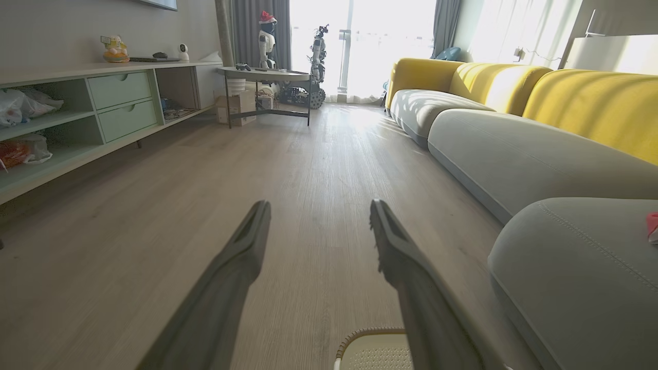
* **the spot at pixel (200, 45) range from camera:** 2.41 m
* **the spot at pixel (361, 52) depth estimate:** 3.45 m
* **nearer of the spot at pixel (273, 139) and the spot at pixel (601, 129):** the spot at pixel (601, 129)
* **more distant: the spot at pixel (450, 278) or the spot at pixel (54, 217):** the spot at pixel (54, 217)
